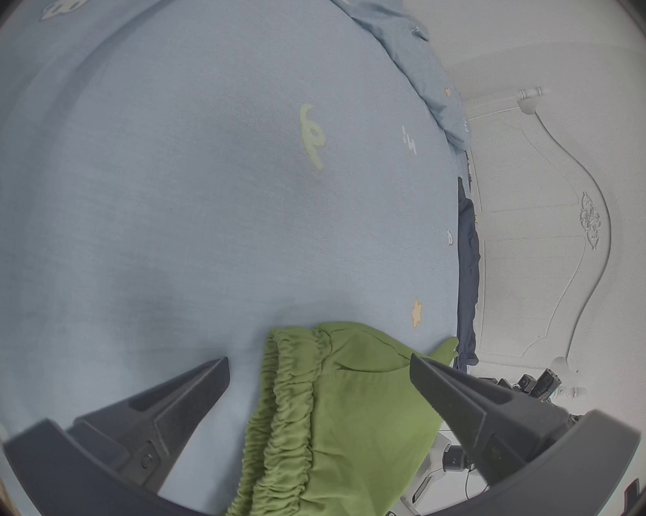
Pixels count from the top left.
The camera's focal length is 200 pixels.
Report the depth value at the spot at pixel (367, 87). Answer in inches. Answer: Approximately 7.3 in
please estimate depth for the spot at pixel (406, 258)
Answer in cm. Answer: Approximately 21.3 cm
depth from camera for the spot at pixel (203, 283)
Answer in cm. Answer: Approximately 7.7 cm
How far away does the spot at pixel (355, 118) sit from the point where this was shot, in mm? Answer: Approximately 161 mm
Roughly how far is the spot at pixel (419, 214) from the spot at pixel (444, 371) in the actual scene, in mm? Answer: Approximately 224 mm
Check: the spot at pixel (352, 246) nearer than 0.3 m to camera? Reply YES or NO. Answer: YES
